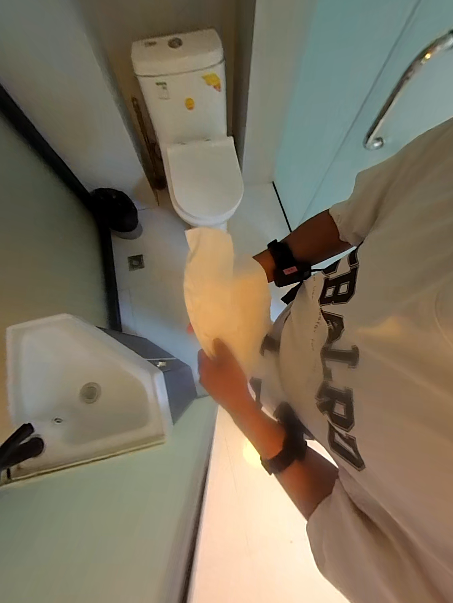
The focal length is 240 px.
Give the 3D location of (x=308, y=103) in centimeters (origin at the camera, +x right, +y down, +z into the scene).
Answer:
(32.0, -76.9, 95.2)

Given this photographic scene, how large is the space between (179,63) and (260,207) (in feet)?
2.934

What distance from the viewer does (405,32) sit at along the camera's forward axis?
54.6cm

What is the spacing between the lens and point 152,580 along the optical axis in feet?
1.238

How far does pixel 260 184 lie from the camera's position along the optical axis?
1.625 m

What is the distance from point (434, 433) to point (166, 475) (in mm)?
551

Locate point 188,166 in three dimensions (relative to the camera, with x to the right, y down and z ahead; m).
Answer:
(-0.218, -0.769, 1.396)

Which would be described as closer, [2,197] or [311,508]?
[311,508]

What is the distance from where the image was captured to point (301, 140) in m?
1.149

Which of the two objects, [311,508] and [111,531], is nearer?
[311,508]

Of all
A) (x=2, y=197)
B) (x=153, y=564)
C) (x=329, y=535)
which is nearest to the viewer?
(x=329, y=535)

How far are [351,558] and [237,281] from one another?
13.85 inches

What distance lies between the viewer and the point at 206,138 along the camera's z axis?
1234 mm

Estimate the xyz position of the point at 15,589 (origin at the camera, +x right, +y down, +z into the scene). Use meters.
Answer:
(-0.288, 0.392, 0.333)

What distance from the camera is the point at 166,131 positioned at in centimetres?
117.9

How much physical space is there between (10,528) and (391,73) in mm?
1276

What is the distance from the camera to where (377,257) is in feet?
0.807

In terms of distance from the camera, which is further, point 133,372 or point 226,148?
point 226,148

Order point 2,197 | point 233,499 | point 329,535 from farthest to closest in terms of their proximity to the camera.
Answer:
point 233,499, point 2,197, point 329,535

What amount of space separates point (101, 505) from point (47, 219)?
1.278m

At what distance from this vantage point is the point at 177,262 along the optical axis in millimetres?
1762

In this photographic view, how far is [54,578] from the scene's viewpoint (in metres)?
0.353

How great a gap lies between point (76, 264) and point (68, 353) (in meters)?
0.824
